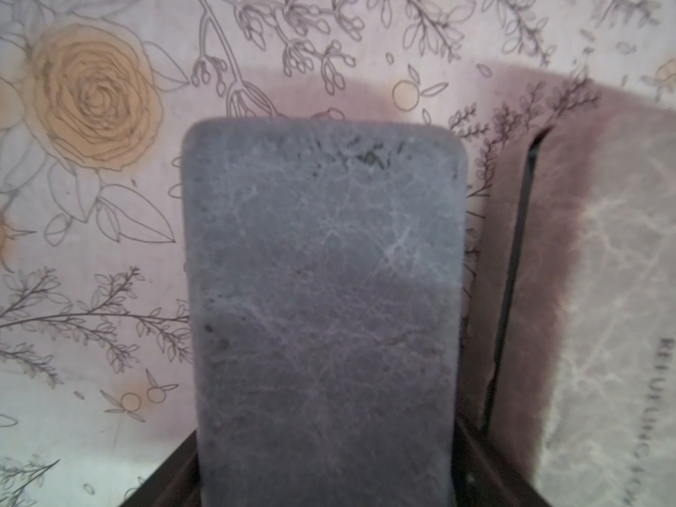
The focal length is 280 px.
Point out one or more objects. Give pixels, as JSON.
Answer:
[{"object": "blue-grey glasses case", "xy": [323, 285]}]

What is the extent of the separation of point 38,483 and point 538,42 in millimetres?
227

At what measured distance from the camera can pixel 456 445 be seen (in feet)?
0.270

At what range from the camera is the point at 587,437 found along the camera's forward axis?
7.1 cm

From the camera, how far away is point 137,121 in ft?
0.302

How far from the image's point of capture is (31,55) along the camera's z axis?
89 mm

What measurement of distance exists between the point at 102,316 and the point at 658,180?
163 millimetres

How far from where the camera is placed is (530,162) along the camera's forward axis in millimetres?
79

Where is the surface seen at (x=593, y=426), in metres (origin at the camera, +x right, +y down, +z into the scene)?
(0.067, 0.043, 0.071)

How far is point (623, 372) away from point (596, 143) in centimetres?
5.5

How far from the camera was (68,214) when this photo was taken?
9.4 cm

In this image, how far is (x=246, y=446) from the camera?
0.066 metres

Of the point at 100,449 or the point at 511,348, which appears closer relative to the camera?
the point at 511,348

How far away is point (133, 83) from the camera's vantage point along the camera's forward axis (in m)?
0.091

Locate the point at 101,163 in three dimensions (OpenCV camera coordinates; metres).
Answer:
(-0.075, -0.027, 0.093)

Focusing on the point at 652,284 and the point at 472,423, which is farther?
the point at 472,423

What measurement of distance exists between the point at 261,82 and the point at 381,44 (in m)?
0.040
